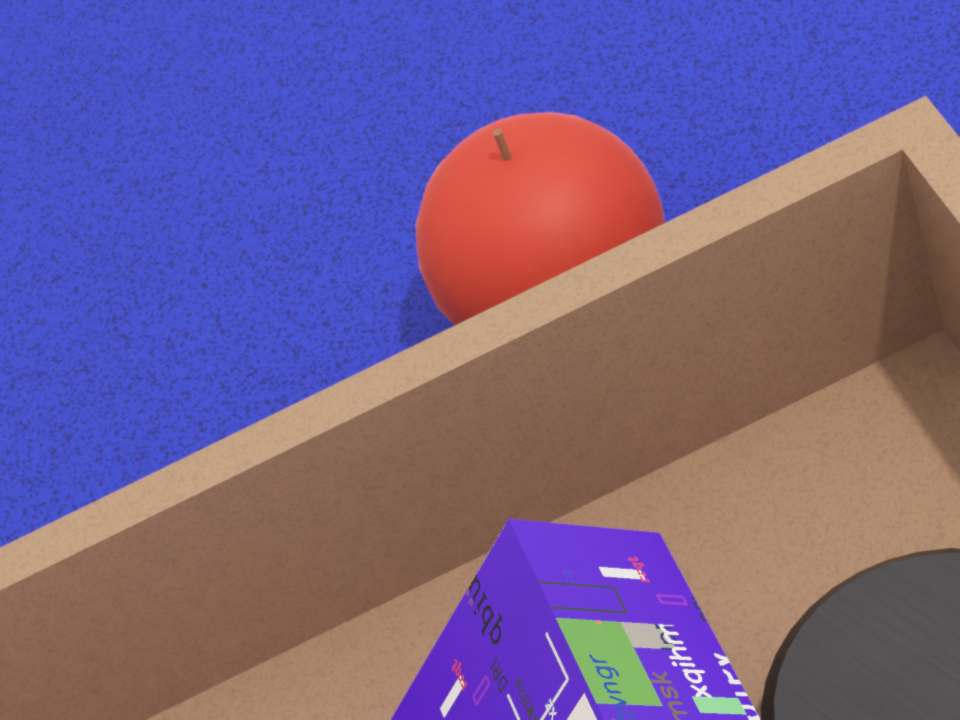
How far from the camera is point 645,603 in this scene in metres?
0.49

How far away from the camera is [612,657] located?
0.47m

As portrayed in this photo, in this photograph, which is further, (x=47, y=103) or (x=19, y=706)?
(x=47, y=103)

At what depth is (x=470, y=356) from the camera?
1.828ft

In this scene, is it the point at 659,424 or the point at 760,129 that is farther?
the point at 760,129

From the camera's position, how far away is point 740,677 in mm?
560

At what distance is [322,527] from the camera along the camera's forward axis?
0.58 m

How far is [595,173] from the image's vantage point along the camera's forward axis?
1.996 ft

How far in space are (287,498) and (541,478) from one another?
71mm

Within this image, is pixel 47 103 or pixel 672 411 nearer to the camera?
pixel 672 411

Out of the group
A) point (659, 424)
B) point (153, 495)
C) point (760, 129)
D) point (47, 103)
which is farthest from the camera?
point (47, 103)

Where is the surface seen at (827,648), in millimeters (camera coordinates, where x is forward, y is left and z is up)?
(517, -81, -67)

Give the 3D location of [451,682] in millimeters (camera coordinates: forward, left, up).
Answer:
(505, 6, -73)

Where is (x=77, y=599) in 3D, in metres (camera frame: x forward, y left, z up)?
(0.567, 0.103, -0.061)

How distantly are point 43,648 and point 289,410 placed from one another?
9.0cm

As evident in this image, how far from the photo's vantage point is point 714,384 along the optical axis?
23.36 inches

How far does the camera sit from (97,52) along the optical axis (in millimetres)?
810

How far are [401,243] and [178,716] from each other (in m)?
0.17

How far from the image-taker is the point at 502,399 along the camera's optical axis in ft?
1.87

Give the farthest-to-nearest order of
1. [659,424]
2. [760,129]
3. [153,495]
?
1. [760,129]
2. [659,424]
3. [153,495]

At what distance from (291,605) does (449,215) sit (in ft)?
0.38

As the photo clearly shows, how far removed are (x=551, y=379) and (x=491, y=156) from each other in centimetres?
7.7

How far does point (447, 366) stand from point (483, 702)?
99 millimetres
